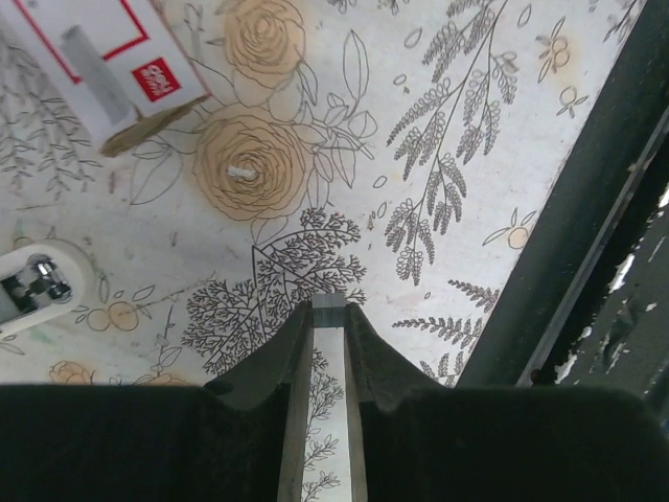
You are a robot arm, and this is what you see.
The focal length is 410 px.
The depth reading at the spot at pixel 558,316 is 175 millimeters.
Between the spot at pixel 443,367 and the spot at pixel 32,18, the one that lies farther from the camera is the spot at pixel 443,367.
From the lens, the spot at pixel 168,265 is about 153 millimeters away.
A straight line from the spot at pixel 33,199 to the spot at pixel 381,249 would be 126 millimeters long.
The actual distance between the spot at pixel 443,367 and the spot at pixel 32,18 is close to 182 millimeters.
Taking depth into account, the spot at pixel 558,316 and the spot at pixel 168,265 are 162 millimeters apart.
